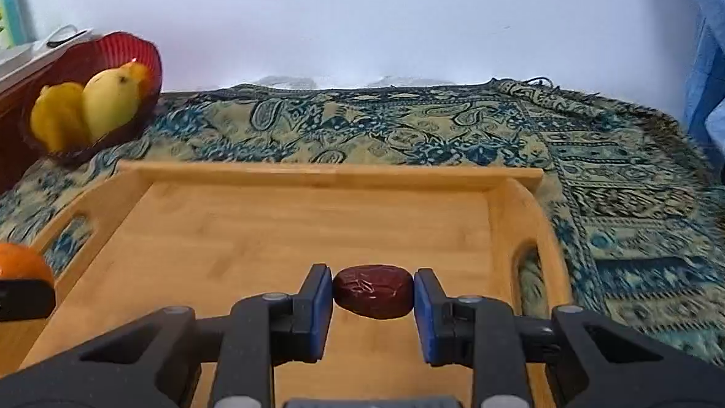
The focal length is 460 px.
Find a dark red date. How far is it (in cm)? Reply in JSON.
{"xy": [372, 289], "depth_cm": 13.2}
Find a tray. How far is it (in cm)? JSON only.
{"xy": [279, 180], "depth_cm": 36.8}
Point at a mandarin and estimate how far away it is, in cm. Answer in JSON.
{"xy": [13, 260], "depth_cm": 15.9}
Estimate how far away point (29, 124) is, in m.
0.48
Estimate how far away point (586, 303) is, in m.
0.25
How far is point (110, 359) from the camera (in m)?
0.07
